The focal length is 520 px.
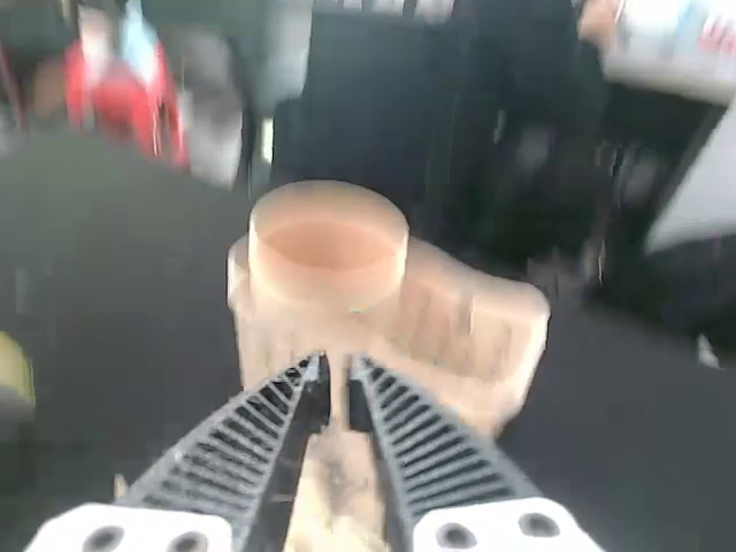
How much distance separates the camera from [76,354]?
1.206 ft

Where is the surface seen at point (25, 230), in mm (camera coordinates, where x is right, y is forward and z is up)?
(-289, 452, 33)

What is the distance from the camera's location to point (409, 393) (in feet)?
0.359

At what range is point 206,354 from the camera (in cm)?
37.5

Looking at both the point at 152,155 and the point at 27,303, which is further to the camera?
the point at 152,155

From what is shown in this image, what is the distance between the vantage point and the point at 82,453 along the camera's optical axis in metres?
0.320

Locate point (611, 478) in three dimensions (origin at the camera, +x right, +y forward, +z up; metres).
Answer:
(0.160, 0.337, -0.135)

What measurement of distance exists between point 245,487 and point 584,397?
1.141 feet

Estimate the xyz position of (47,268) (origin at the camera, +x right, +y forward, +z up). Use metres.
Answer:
(-0.253, 0.423, 0.000)

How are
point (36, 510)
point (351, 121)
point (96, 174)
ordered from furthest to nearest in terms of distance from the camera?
point (351, 121)
point (96, 174)
point (36, 510)

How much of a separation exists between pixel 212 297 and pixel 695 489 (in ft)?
1.189

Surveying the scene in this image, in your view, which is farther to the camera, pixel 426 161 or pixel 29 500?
pixel 426 161

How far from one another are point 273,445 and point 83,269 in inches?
15.35

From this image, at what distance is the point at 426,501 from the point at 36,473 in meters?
0.316

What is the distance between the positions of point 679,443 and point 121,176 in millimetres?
523

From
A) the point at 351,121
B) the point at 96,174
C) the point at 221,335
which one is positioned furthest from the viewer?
the point at 351,121

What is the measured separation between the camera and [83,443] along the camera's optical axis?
12.78 inches

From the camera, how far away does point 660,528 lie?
1.040ft

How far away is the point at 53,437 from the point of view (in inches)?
12.82

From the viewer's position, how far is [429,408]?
10.4 cm

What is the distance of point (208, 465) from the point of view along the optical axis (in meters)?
0.089

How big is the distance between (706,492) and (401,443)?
1.118 feet
